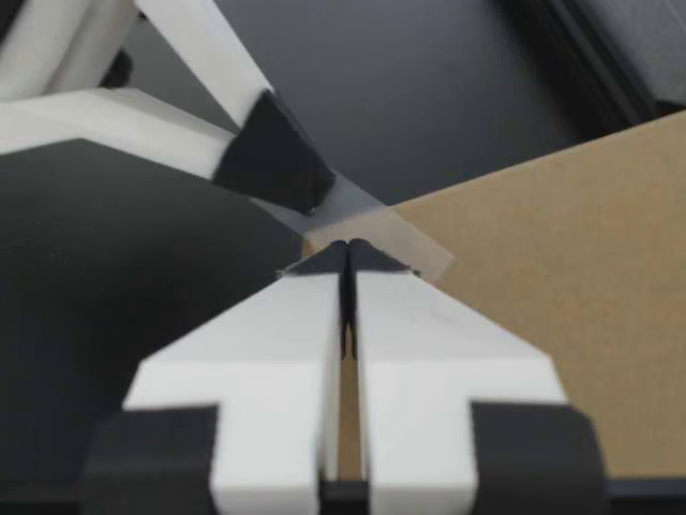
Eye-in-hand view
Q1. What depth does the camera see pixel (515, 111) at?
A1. 314 mm

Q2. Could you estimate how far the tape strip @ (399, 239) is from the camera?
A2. 165 mm

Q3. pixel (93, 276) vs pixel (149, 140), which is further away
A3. pixel (93, 276)

